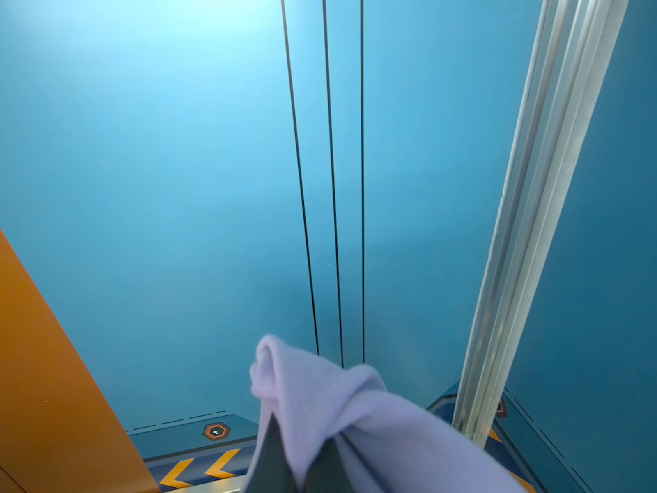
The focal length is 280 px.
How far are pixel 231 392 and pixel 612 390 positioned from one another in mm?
479

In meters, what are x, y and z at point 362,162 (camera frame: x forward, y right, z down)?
(0.328, 0.038, -0.093)

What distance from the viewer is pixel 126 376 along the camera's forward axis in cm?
38.0

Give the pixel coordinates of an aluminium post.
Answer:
(532, 213)

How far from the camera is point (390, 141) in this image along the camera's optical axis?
325mm

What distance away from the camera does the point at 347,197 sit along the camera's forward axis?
13.47 inches

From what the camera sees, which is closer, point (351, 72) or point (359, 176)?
point (351, 72)

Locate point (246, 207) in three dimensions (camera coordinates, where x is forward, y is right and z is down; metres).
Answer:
(0.317, -0.098, -0.043)

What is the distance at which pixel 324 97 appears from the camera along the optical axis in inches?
11.30

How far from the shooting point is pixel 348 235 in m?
0.36

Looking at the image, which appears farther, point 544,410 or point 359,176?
point 544,410

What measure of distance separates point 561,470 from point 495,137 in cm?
41.9

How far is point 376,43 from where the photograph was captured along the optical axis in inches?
10.91

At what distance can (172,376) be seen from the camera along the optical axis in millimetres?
399

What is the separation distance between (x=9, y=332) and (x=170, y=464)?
33.9 cm

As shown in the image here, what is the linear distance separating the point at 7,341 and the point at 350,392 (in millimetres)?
483

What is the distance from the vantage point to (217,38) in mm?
241

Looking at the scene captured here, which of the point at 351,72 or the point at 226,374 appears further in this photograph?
the point at 226,374
